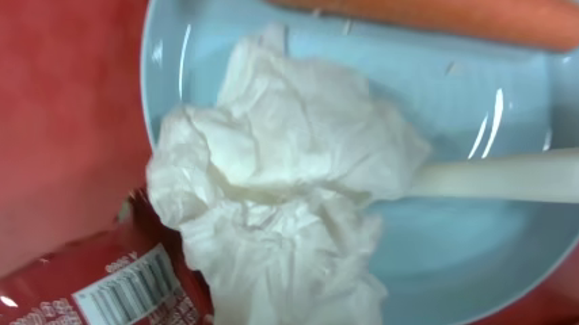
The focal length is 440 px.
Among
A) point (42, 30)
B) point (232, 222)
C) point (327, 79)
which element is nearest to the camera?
point (232, 222)

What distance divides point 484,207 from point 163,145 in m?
0.129

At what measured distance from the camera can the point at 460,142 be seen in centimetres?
18.2

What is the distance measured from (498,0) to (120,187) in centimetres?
15.7

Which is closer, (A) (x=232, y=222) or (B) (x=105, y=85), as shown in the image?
(A) (x=232, y=222)

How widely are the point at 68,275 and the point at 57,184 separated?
0.049m

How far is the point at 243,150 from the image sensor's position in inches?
4.69

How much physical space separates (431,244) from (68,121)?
14.6 cm

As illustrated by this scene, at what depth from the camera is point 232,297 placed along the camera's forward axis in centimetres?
10.8

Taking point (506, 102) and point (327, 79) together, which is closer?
point (327, 79)

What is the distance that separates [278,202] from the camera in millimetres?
118

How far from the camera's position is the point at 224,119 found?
0.406ft

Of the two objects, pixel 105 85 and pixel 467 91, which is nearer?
pixel 105 85

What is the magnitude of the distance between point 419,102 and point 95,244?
0.131 meters

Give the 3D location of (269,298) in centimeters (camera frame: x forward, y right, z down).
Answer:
(10.8, -0.5, 3.4)

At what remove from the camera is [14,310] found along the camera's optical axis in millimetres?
116

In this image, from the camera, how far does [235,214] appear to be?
114 millimetres

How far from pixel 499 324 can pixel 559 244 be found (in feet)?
0.145

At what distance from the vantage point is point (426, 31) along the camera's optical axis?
0.603 feet

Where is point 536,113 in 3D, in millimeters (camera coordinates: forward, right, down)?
(188, 104, -21)

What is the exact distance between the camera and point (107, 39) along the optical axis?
16.6 centimetres

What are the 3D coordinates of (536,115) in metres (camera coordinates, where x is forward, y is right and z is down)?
(0.188, 0.104, -0.019)

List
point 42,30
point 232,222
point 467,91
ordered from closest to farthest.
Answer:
point 232,222 → point 42,30 → point 467,91
